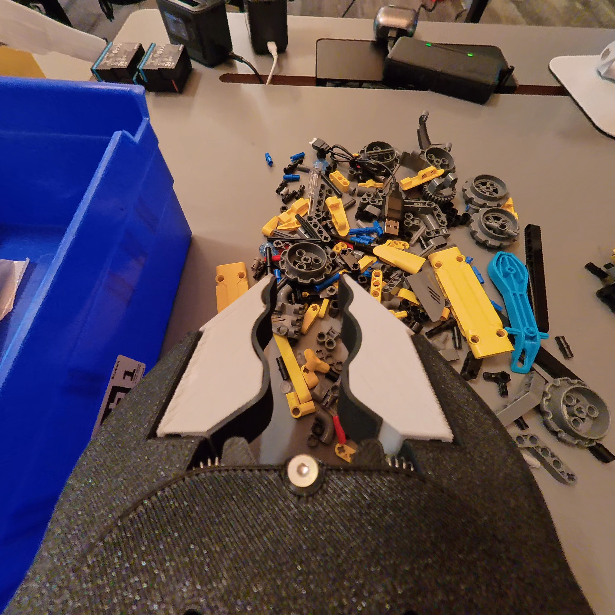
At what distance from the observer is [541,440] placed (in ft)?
0.540

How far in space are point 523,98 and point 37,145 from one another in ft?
1.574

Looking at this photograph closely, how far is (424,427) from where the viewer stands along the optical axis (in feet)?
0.210

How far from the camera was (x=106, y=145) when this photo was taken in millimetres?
156

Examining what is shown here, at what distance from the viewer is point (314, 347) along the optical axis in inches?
7.30

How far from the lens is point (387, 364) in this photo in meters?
0.082

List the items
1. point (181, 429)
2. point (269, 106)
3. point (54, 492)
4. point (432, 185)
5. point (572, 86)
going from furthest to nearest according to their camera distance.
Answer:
point (572, 86) > point (269, 106) > point (432, 185) > point (54, 492) > point (181, 429)

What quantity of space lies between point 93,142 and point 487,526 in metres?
0.237

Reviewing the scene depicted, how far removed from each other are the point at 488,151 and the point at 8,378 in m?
0.391

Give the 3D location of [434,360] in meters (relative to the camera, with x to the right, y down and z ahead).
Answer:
(0.041, 0.017, 0.083)

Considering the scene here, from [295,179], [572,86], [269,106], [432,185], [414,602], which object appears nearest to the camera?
[414,602]

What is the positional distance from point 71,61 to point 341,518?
558mm

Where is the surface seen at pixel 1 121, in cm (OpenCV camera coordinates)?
(-17.4, -10.6, 14.7)

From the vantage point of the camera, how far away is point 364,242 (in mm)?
214

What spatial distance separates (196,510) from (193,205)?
0.244 m

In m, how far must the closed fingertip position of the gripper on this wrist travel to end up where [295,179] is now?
0.146

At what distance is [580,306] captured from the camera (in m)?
0.204

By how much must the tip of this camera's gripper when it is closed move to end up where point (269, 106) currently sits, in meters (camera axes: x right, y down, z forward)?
(-0.044, -0.216, 0.143)

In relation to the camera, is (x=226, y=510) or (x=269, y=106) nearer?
(x=226, y=510)

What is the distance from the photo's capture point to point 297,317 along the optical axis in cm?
17.8

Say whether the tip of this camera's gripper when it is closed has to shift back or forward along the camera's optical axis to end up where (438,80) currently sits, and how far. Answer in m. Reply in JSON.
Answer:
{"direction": "forward", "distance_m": 0.151}

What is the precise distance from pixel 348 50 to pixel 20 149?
1.276 ft

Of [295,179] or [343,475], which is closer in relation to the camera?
[343,475]

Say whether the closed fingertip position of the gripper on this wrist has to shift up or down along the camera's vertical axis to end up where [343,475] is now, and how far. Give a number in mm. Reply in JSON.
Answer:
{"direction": "down", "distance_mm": 48}

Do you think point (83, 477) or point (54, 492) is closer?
point (83, 477)

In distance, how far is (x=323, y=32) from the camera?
0.367 metres

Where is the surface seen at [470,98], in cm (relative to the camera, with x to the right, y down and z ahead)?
(19.3, -24.7, 30.5)
